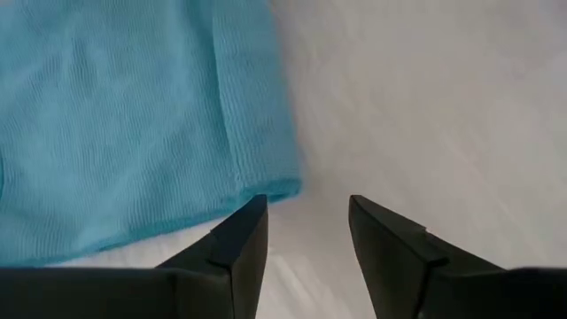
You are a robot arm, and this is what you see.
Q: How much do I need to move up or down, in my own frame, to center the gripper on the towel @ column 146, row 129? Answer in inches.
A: up by 0.4 inches
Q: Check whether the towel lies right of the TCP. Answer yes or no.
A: no
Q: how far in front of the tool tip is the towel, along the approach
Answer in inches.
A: 3.8 inches
